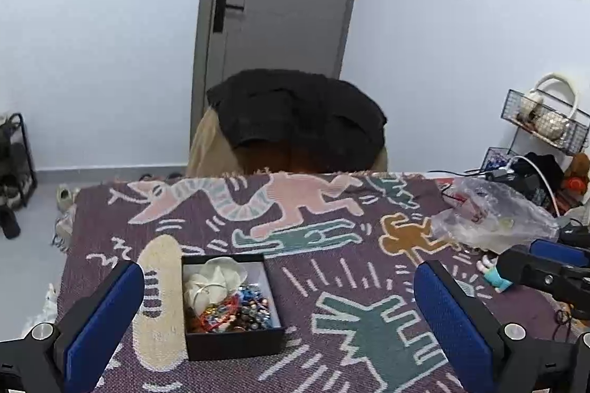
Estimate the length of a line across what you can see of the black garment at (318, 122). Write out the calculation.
Actual size ≈ 48.5 cm
Endpoints: (207, 92), (384, 140)
Apparent size = √((384 - 207)² + (140 - 92)²) = 183 px
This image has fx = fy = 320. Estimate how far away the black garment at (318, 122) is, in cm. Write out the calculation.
Distance from the camera = focal length · actual size / apparent size = 320 · 48.5 / 183 = 84.8 cm
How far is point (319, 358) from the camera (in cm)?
32.6
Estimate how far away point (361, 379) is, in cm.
30.3
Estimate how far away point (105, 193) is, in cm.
51.2
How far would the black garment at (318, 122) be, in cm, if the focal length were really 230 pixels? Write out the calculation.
Distance from the camera = focal length · actual size / apparent size = 230 · 48.5 / 183 = 61.0 cm
